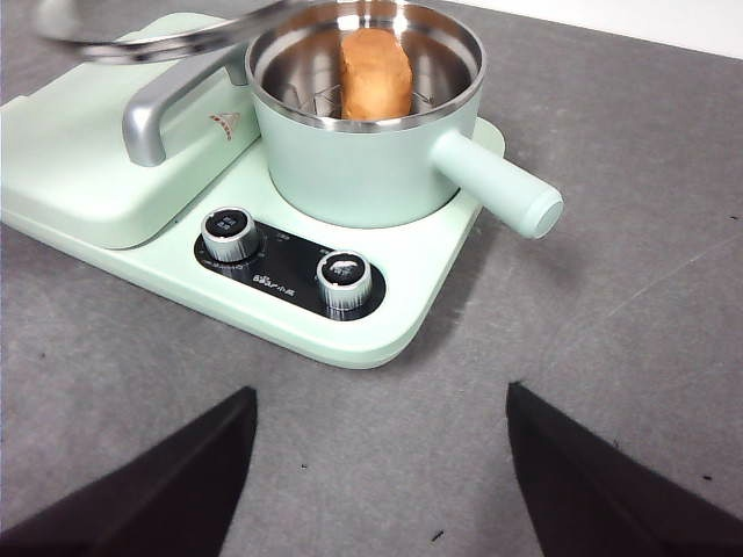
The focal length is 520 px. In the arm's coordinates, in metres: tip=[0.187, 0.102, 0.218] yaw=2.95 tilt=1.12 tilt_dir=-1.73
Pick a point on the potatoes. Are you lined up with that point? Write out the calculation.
Potatoes: at (374, 72)
Spot straight below the gripper: below the image
Error right in the image ≈ -0.009 m
Error up in the image ≈ 0.269 m
Image right, in the arm's axes = (cos(yaw), sin(yaw)) = (cos(2.95), sin(2.95)) = (-0.982, 0.190)
Image up, in the arm's axes = (-sin(yaw), cos(yaw)) = (-0.190, -0.982)
Move = error right · image right + error up · image up = -0.009 · (-0.982, 0.190) + 0.269 · (-0.190, -0.982) = (-0.042, -0.266) m
Target = tip + move = (0.187, 0.102) + (-0.042, -0.266) = (0.145, -0.164) m
Length of the move = √((-0.042)² + (-0.266)²) = 0.269 m
Lined up (within 0.02 m)? 0.269 ≥ 0.02, so no
